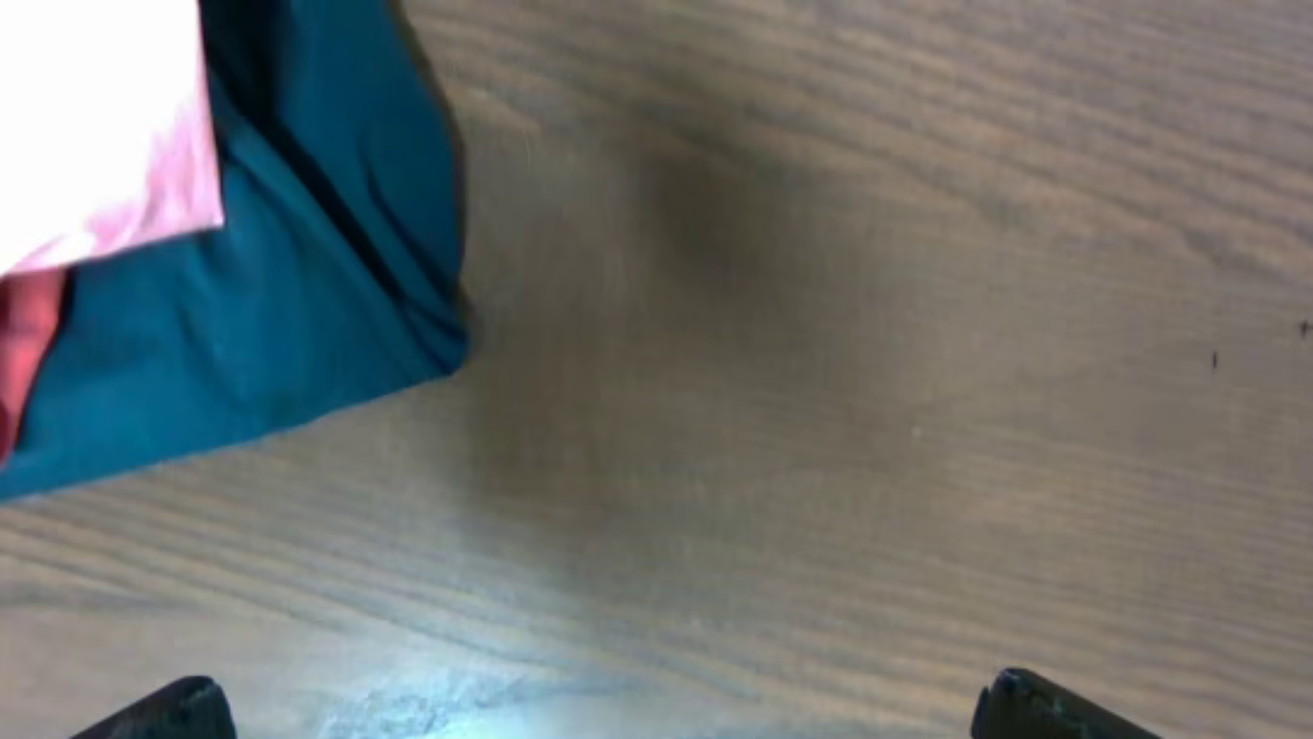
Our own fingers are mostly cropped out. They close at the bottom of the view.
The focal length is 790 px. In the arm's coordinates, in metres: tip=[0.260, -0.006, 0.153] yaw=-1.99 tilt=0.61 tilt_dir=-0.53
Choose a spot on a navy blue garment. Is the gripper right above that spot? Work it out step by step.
Navy blue garment: at (248, 325)
Going straight down, the gripper lands at: (561, 616)
Error right in the picture ~ -0.088 m
Error up in the picture ~ 0.080 m
Picture right, in the arm's axes = (cos(yaw), sin(yaw)) = (cos(-1.99), sin(-1.99)) = (-0.407, -0.913)
Picture up, in the arm's axes = (-sin(yaw), cos(yaw)) = (0.913, -0.407)
Move = error right * picture right + error up * picture up = -0.088 * (-0.407, -0.913) + 0.080 * (0.913, -0.407) = (0.109, 0.048) m
New position = tip + move = (0.260, -0.006) + (0.109, 0.048) = (0.369, 0.042) m
Distance to move = sqrt(0.109**2 + 0.048**2) = 0.119 m
Lined up (within 0.02 m)? 0.119 >= 0.02, so no
